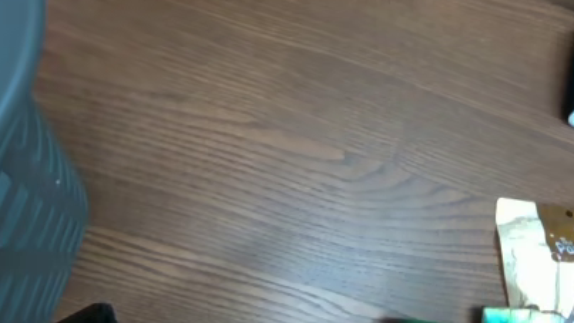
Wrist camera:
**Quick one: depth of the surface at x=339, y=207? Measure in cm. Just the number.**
40.7

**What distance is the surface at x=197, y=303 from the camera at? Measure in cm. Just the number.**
37.4

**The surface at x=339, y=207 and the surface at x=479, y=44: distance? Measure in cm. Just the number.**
23.5

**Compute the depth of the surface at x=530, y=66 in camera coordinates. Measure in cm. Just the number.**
47.2

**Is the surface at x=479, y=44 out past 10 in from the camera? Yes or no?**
Yes.

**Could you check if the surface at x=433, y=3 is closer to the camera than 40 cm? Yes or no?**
No.

